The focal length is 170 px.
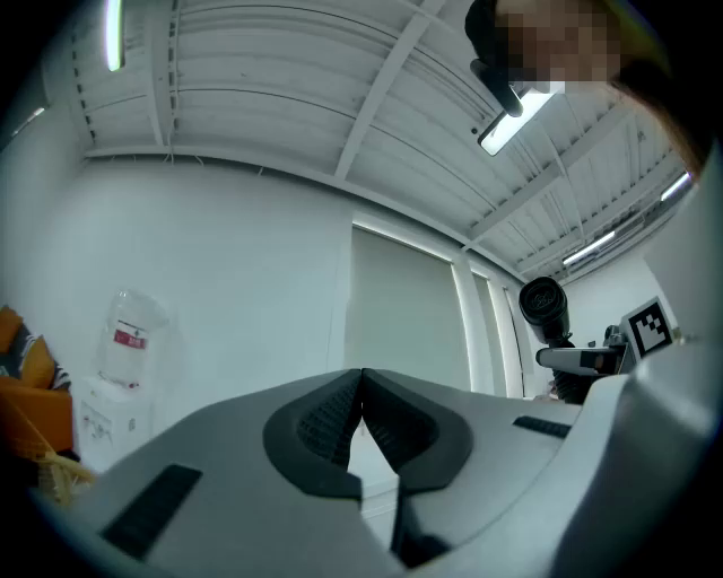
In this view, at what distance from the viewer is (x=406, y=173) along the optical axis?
5.608 ft

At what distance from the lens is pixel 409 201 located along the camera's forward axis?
2.05 metres

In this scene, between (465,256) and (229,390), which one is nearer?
(229,390)

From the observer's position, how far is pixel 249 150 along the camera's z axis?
1238mm

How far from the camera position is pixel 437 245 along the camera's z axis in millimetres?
2308

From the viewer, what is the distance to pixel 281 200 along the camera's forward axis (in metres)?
1.43

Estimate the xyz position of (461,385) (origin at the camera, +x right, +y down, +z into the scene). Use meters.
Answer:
(1.201, 1.198, 1.753)

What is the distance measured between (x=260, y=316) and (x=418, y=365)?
1.50m

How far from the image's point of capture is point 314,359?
1.05 metres

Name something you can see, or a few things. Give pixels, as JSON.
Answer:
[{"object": "hair dryer", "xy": [546, 307]}]

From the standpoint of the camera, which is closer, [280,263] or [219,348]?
[219,348]

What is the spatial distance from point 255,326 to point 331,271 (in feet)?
2.29

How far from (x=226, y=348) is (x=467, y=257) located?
10.705 ft

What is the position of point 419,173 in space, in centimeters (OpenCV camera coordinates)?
(65.1, -133.0, 170.1)

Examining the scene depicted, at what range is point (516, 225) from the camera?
224.6 centimetres

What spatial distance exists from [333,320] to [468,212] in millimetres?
2415

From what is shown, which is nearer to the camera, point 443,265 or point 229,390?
point 229,390

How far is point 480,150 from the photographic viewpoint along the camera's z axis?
1349 millimetres
